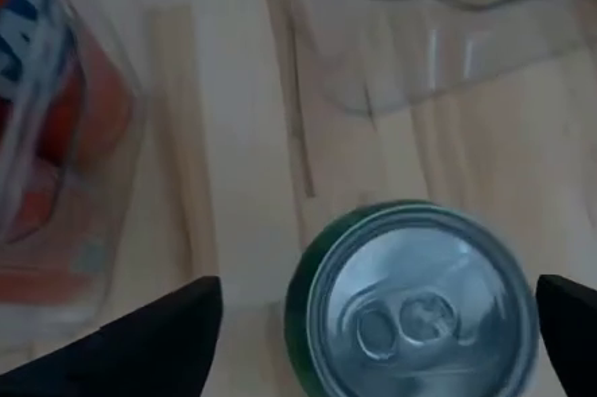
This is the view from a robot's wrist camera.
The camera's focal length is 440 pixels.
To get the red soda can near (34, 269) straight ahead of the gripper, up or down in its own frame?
down

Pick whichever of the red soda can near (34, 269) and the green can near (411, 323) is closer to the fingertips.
green can

